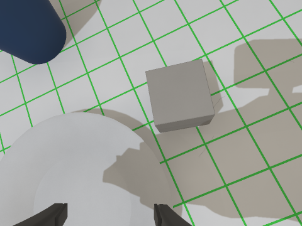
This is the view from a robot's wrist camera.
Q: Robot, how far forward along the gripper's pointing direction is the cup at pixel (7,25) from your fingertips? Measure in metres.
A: 0.026 metres
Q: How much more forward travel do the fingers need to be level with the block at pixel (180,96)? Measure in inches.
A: 0.6 inches
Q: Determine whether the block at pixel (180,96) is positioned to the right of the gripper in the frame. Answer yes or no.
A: Yes
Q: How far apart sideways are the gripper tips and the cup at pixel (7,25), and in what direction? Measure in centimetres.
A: Left by 7.7 centimetres
